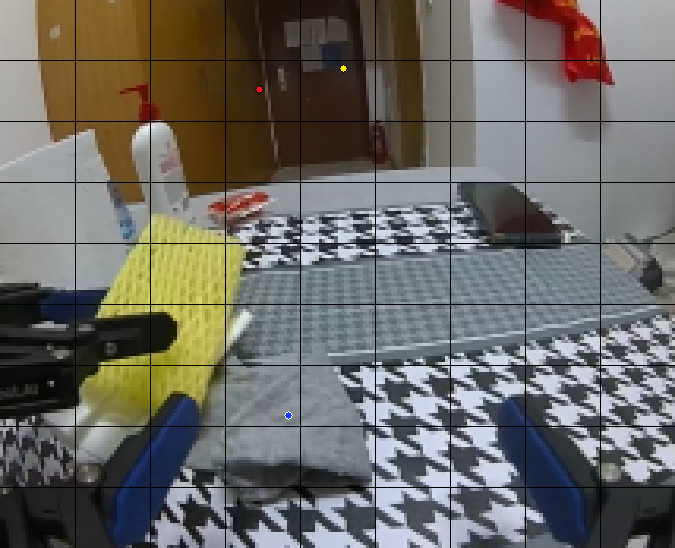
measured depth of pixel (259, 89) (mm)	3143
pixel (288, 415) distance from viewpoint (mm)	153
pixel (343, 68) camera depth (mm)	3304
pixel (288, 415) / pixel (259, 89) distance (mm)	3618
